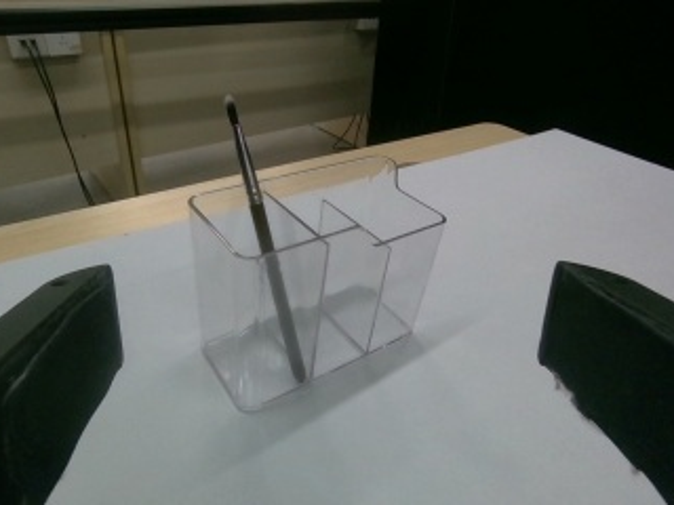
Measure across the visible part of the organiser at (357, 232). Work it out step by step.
True size ~ 11.1 cm
Opposite edges: (300, 174), (341, 365)
Size in the image = sqrt((341 - 300)**2 + (365 - 174)**2) = 195 px
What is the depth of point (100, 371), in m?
0.08
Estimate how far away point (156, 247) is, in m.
0.36
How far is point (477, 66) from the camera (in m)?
1.31
